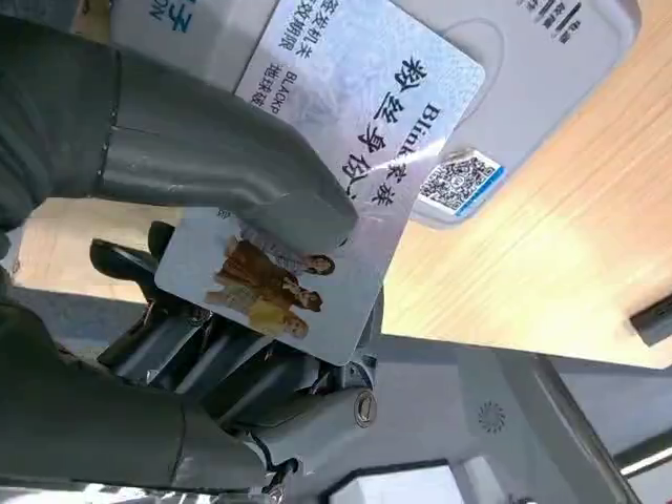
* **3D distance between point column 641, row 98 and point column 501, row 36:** 4.6 in
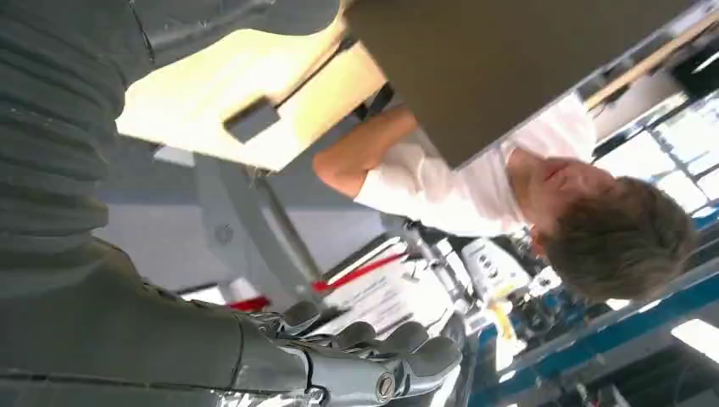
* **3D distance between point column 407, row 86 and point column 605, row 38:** 6.2 in
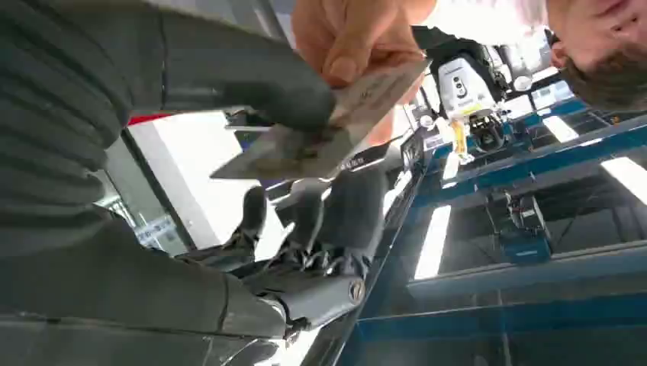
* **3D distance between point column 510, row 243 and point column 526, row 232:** 3.9 in
